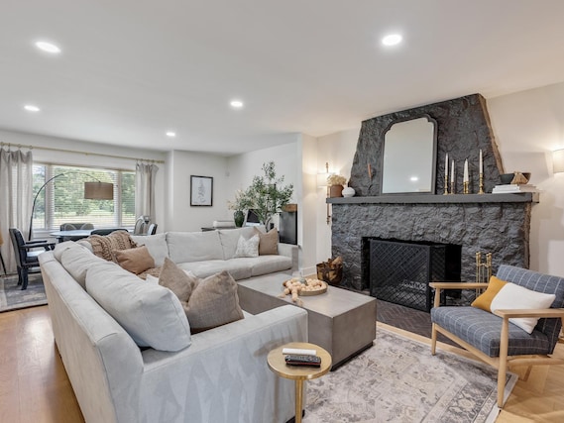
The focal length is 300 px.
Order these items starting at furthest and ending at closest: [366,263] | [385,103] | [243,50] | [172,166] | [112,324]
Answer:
[172,166], [366,263], [385,103], [243,50], [112,324]

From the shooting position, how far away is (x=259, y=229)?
489 cm

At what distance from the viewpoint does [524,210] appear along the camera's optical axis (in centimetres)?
301

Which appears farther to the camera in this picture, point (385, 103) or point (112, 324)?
point (385, 103)

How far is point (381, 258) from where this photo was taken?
4.01m

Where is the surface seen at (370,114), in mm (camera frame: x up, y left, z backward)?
(1366, -1246, -4145)

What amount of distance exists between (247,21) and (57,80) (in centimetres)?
224

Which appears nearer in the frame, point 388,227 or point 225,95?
point 225,95

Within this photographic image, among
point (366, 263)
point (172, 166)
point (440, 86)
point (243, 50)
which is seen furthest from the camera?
point (172, 166)

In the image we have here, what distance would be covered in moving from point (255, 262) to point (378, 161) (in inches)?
89.7

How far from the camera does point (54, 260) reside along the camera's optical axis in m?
2.48

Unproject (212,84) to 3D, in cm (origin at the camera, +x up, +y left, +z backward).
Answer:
(134, 73, -314)

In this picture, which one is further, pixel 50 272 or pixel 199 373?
pixel 50 272

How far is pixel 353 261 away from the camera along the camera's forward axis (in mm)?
4525

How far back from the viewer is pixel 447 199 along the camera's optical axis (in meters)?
3.48

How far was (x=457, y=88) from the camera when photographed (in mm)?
3195

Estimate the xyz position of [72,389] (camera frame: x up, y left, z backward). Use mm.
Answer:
(-1237, 1447, -2067)

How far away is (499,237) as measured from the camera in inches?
125

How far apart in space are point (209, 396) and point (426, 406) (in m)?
1.40

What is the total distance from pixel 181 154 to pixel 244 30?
16.0 ft

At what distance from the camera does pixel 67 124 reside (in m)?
4.57

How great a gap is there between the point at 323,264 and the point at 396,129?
2.26 m

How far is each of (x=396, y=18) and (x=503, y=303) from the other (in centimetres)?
220
